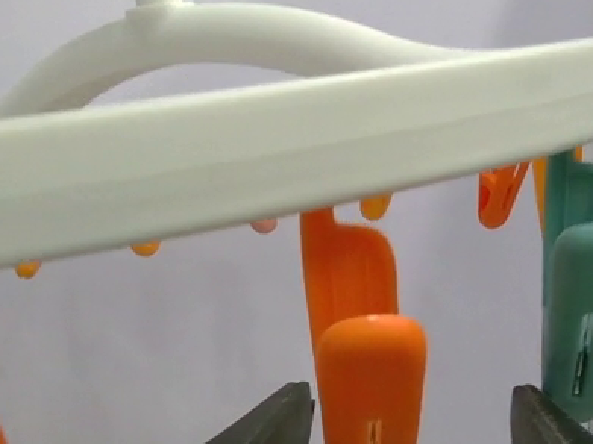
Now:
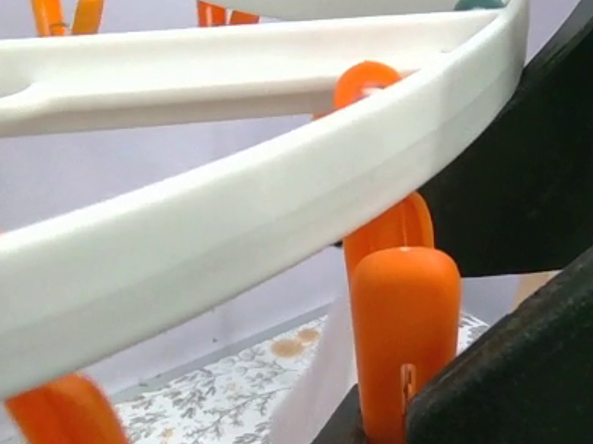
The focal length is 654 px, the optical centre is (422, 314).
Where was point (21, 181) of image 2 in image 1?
[213, 360]
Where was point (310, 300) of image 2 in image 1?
out of view
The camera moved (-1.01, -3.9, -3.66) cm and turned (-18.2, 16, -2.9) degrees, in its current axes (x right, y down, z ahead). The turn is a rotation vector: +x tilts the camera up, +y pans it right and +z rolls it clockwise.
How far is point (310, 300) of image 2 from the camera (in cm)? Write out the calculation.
Same point in image 1: out of view, so can't triangulate
Depth by eye ~ 89.2 cm
